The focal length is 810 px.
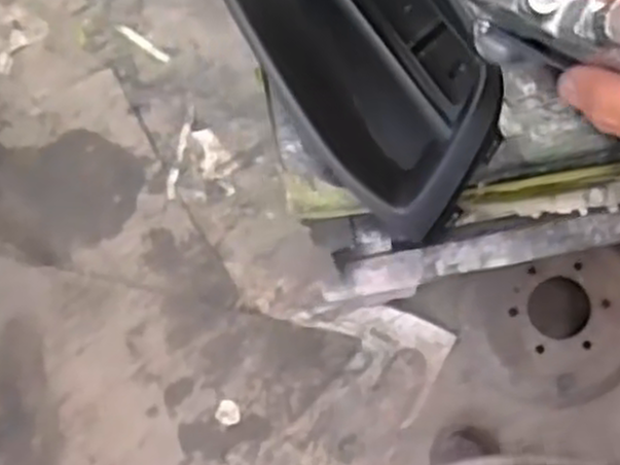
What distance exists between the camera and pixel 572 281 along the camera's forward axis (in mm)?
1209

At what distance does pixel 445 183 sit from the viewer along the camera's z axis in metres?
0.52

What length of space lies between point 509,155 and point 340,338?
0.80m

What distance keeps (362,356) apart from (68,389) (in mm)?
501

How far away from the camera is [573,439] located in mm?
1254

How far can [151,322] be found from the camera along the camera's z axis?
1.38m

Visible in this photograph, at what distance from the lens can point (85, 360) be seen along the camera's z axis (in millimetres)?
1387

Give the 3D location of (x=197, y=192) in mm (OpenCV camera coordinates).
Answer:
(-186, -63, 1389)

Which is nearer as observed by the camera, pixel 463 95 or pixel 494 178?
pixel 463 95

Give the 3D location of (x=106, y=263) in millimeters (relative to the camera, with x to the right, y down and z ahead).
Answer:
(-345, 57, 1408)

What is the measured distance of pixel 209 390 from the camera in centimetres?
135.0

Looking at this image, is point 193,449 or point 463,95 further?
point 193,449

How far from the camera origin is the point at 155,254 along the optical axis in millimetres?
1393

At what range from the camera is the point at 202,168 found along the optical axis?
1395 millimetres

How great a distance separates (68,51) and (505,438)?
3.263 feet

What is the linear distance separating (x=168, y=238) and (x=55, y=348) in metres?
0.27

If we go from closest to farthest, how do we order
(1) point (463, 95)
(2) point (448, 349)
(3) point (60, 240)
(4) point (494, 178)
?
(1) point (463, 95), (4) point (494, 178), (2) point (448, 349), (3) point (60, 240)

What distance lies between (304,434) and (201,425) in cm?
17.6

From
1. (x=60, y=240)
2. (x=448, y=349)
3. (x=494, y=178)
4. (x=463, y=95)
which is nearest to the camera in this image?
(x=463, y=95)

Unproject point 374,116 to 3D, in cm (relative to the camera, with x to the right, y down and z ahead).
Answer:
(4.6, -8.0, 57.5)

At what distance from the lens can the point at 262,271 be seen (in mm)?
1363

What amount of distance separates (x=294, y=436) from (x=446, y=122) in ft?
2.94

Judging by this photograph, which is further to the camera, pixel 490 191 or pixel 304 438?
pixel 304 438
